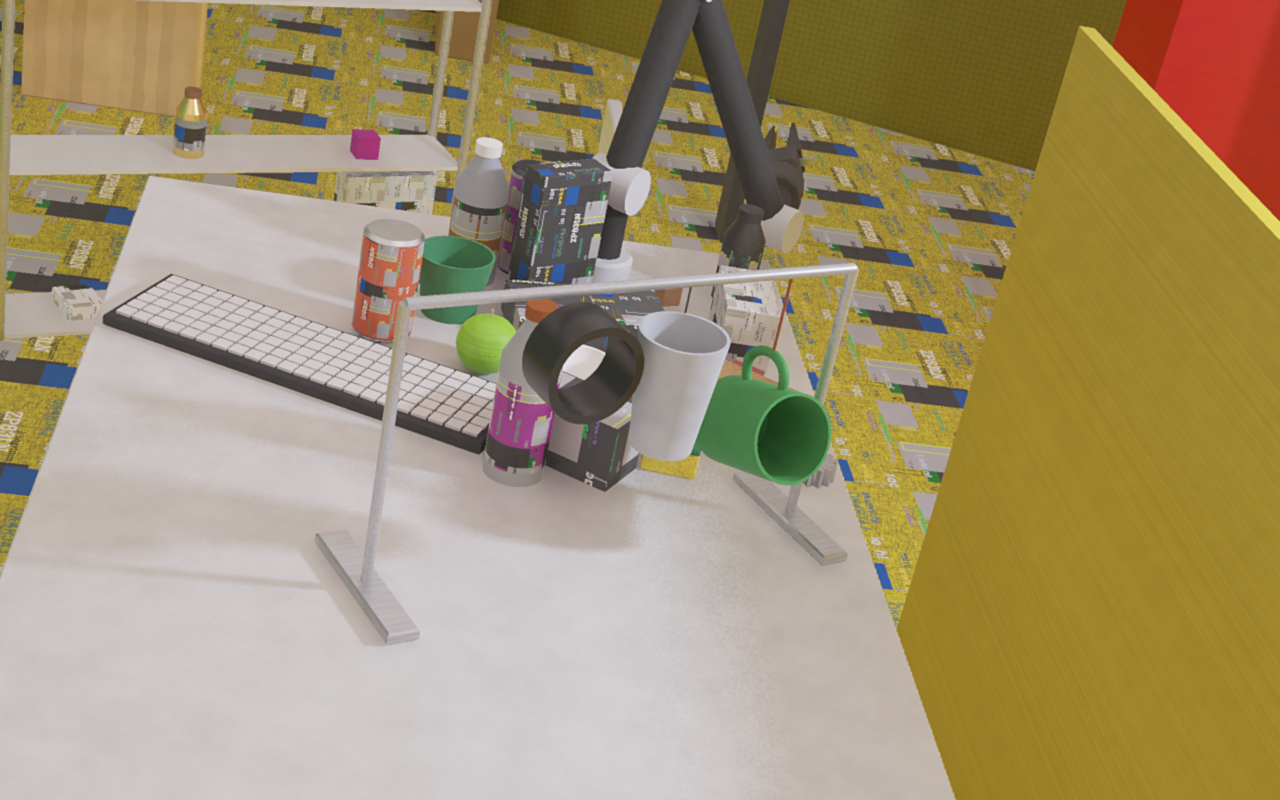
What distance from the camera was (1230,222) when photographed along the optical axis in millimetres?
1887

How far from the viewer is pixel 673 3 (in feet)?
7.213

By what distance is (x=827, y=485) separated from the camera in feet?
6.421

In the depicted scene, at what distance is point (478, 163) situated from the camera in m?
2.169

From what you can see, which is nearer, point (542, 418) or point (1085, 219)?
point (542, 418)

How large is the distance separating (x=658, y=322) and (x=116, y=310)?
2.105ft

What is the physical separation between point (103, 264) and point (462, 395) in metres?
1.934

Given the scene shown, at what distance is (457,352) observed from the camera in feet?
6.644

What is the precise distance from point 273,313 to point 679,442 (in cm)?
58.5

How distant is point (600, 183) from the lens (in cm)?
217.3

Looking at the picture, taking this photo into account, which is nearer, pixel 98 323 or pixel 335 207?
pixel 98 323

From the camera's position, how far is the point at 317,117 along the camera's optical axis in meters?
4.559

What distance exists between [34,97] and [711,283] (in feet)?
10.176

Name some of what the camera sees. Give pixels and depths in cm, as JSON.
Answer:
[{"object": "can", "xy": [386, 277], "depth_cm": 201.5}, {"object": "cup", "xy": [675, 382], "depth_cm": 161.9}]

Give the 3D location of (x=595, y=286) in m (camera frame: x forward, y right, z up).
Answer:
(1.602, -0.038, 0.096)

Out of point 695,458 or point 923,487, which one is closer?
point 695,458

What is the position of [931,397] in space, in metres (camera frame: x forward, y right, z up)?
(3.828, 0.591, 0.005)

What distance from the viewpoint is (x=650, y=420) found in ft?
5.402
